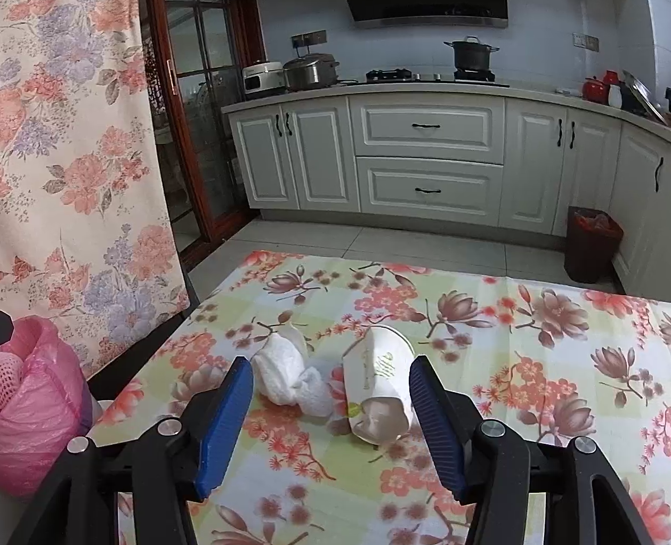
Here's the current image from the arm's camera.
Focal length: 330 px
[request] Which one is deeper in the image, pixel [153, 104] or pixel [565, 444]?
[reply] Pixel [153, 104] sits farther back.
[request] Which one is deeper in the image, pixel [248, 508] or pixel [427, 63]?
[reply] Pixel [427, 63] sits farther back.
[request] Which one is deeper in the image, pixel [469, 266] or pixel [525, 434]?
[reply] Pixel [469, 266] sits farther back.
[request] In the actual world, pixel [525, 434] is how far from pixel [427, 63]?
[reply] They're about 199 centimeters apart.
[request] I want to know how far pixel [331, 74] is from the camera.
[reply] Approximately 164 centimeters.
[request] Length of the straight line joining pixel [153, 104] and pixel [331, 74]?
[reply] I'd say 104 centimeters.
